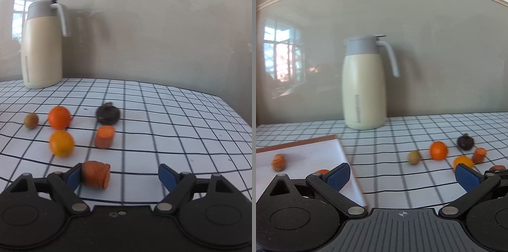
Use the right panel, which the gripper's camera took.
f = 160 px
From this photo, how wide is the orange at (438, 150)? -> 1.5 in.
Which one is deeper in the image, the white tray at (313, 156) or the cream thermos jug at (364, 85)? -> The cream thermos jug.
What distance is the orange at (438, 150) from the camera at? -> 12.2 in.
